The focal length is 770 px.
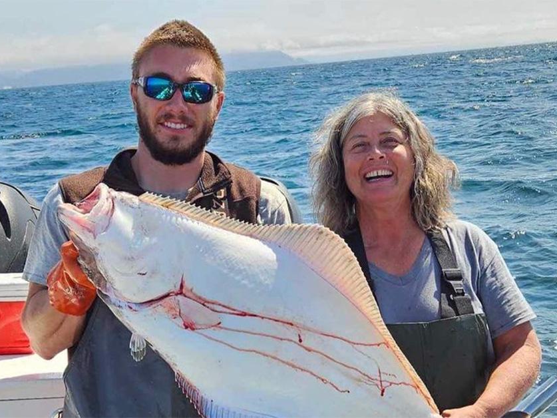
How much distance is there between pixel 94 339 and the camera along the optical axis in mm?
2871

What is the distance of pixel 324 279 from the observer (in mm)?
2202

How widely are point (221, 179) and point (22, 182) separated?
550 inches

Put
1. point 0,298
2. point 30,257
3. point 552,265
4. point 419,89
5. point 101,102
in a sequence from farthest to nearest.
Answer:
1. point 101,102
2. point 419,89
3. point 552,265
4. point 0,298
5. point 30,257

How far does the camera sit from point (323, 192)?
3.49 metres

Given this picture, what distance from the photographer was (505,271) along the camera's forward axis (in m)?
3.21

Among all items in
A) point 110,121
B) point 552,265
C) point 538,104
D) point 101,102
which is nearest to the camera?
point 552,265

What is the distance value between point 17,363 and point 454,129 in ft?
59.7

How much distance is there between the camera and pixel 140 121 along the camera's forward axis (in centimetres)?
297

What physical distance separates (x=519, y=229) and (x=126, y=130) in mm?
18894

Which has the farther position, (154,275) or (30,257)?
(30,257)

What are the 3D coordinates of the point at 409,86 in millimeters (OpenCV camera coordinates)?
(6895, -6430, 40731)

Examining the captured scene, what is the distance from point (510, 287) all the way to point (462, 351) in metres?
0.33

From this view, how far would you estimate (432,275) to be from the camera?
318 cm

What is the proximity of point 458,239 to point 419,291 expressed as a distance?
313 mm

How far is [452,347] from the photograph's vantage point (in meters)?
3.09

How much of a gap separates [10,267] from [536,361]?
9.62ft

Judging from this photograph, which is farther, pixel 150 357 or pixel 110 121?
pixel 110 121

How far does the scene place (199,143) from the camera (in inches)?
117

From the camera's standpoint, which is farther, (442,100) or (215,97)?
(442,100)

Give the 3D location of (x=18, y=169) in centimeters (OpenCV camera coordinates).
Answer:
(-608, -93, 1784)

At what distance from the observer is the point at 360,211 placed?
3.41 metres

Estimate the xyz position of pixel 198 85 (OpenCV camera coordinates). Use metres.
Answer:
(-0.30, -0.47, 2.91)
